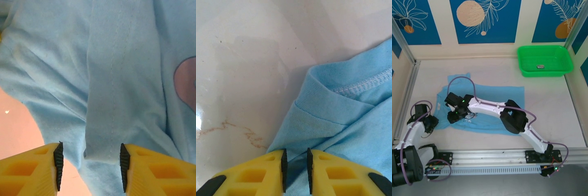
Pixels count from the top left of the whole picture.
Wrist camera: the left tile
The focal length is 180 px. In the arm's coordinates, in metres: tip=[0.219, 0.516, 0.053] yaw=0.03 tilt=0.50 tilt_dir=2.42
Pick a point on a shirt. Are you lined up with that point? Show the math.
Shirt: at (126, 48)
Going straight down, the gripper lands at: (101, 140)
Offset right in the image ≈ 0.013 m
Offset up in the image ≈ 0.056 m
Image right, in the arm's axes = (cos(yaw), sin(yaw)) = (cos(0.03), sin(0.03)) = (1.000, 0.030)
Image up, in the arm's axes = (-sin(yaw), cos(yaw)) = (-0.030, 1.000)
Move = offset right × image right + offset up × image up = 0.013 × (1.000, 0.030) + 0.056 × (-0.030, 1.000) = (0.011, 0.056) m
Goal = tip + move = (0.219, 0.516) + (0.011, 0.056) = (0.230, 0.572) m
Length of the move = √(0.011² + 0.056²) = 0.057 m
Lined up (within 0.02 m)? 0.057 ≥ 0.02, so no
